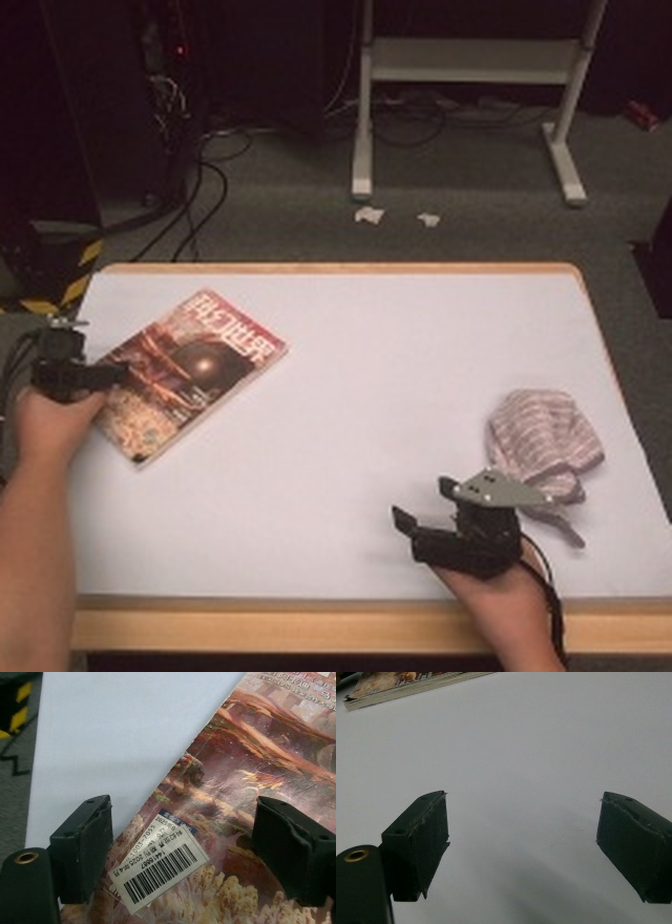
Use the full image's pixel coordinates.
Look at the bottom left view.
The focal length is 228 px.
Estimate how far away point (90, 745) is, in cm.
13.2
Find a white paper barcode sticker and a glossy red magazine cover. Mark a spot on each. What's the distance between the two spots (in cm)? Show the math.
White paper barcode sticker: at (159, 865), depth ≈ 10.2 cm
Glossy red magazine cover: at (262, 777), depth ≈ 12.2 cm
Offset across the image ≈ 7.0 cm
Depth offset = 12.2 - 10.2 = 2.0 cm
Total distance = √(offset across the image² + depth offset²) = √(7.0² + 2.0²) = 7.3 cm
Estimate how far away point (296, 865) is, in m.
0.067
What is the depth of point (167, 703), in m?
0.145
